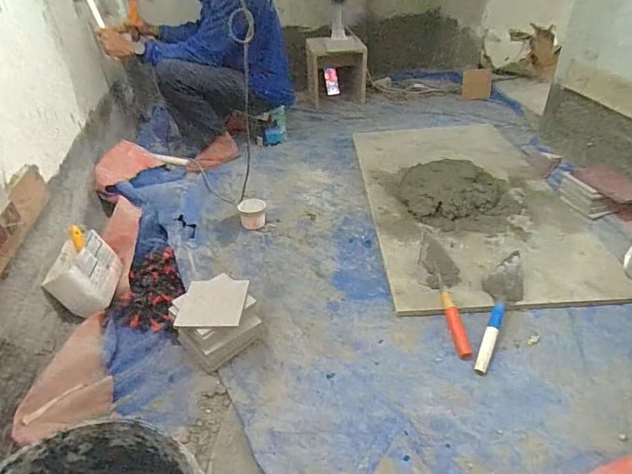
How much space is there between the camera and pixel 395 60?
2403mm

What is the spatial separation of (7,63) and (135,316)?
71.8 centimetres

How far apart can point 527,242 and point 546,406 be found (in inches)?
20.78

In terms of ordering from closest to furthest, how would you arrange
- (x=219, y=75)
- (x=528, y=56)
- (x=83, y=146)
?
(x=83, y=146)
(x=219, y=75)
(x=528, y=56)

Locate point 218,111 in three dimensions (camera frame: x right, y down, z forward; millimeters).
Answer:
(-420, -542, 1789)

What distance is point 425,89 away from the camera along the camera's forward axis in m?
2.393

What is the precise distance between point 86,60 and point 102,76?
0.139 metres

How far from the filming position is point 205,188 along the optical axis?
1.632m

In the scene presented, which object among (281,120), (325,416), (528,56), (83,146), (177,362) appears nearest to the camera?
(325,416)

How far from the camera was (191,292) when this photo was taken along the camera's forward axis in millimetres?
1016

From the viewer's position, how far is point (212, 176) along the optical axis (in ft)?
5.687

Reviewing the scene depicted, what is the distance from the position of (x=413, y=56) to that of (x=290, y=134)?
921mm

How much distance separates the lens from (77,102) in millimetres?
1428

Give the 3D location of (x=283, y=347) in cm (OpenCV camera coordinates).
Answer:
(-8.1, 27.3, 102.6)

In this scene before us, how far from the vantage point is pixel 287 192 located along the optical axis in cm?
162.0

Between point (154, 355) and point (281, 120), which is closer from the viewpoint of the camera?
point (154, 355)

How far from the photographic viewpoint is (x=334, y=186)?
5.339 feet

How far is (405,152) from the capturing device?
1.735m

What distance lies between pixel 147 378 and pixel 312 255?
0.579m

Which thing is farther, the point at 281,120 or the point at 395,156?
the point at 281,120

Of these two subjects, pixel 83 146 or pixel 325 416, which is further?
pixel 83 146

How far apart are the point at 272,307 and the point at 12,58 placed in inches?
36.89

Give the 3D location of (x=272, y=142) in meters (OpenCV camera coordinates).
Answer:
(-0.202, -0.442, 1.943)
